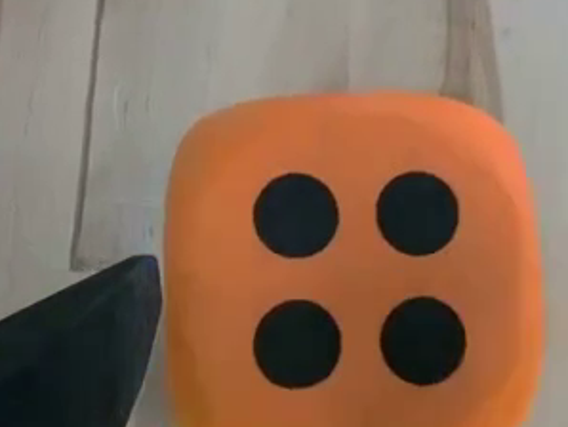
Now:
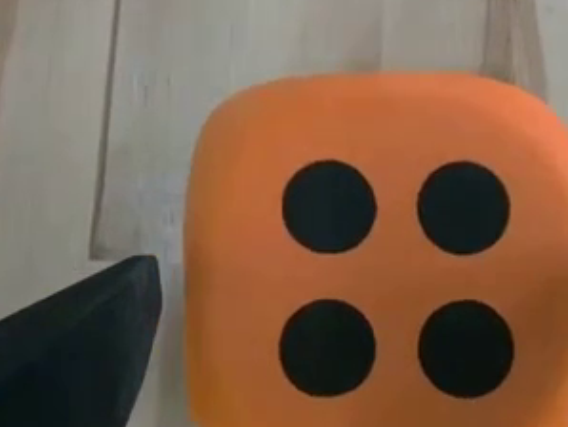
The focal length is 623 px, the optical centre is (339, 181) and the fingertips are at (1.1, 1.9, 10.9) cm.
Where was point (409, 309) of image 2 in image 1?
[371, 307]
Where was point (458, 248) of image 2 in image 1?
[413, 250]
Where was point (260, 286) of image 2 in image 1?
[235, 290]
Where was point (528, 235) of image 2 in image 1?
[476, 237]
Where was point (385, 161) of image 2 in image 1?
[348, 173]
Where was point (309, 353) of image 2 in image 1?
[281, 349]
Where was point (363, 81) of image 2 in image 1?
[328, 101]
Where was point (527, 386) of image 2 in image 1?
[479, 373]
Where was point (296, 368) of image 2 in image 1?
[269, 363]
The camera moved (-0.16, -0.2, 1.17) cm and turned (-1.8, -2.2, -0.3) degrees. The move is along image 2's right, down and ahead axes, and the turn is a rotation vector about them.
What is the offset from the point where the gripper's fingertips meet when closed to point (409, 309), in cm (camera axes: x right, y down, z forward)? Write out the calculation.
In image 1: (371, 307)
Lens distortion: small
Corrected for the turn = (371, 307) rotated by (1.8, 2.2, 0.3) degrees = (394, 287)
Disparity in y = 287 − 309 = -22 px
Pixels from centre = 287 − 181 = 106 px
Depth = (focal length × move down − pixels from centre × move ahead) ÷ disparity = (623 × (-0.2) − 106 × 1.17) ÷ (-22) = (-124.6 − 124.02) ÷ (-22) = -248.62 ÷ (-22) = 11.3 cm
Right of the camera = (x − centre x) × depth ÷ focal length = (409 − 339) × 11.3 ÷ 623 = 1.3 cm
Down from the camera = (y − centre y) × depth ÷ focal length = (309 − 181) × 11.3 ÷ 623 = 2.3 cm
From the fingertips = (right, down, depth) − fingertips = (1.3, 2.3, 11.3) − (1.1, 1.9, 10.9) = (0.2, 0.4, 0.4) cm
Between the fingers? yes
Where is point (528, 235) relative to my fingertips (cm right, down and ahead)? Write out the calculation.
In image 1: (476, 237)
Lens distortion: small
Corrected for the turn = (476, 237) rotated by (1.8, 2.2, 0.3) degrees = (501, 219)
Disparity in x = 501 − 528 = -27 px
Pixels from centre = 501 − 339 = 162 px
Depth = (focal length × move right − pixels from centre × move ahead) ÷ disparity = (623 × (-0.16) − 162 × 1.17) ÷ (-27) = (-99.68 − 189.54) ÷ (-27) = -289.22 ÷ (-27) = 10.7 cm
Right of the camera = (x − centre x) × depth ÷ focal length = (528 − 339) × 10.7 ÷ 623 = 3.2 cm
Down from the camera = (y − centre y) × depth ÷ focal length = (235 − 181) × 10.7 ÷ 623 = 0.9 cm
From the fingertips = (right, down, depth) − fingertips = (3.2, 0.9, 10.7) − (1.1, 1.9, 10.9) = (2.1, -1.0, -0.2) cm
Between the fingers? maybe
